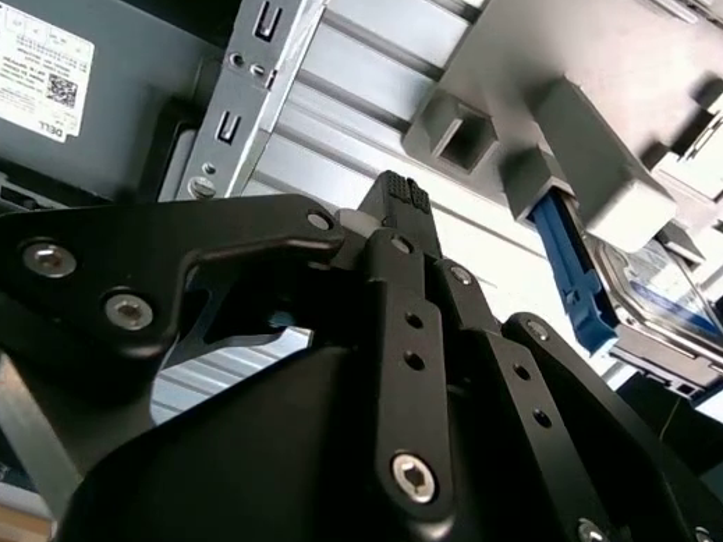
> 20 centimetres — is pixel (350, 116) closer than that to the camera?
Nope.
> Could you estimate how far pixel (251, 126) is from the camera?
18.1 centimetres.
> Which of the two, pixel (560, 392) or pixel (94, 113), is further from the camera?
Pixel (94, 113).
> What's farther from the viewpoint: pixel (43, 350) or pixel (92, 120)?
Pixel (92, 120).
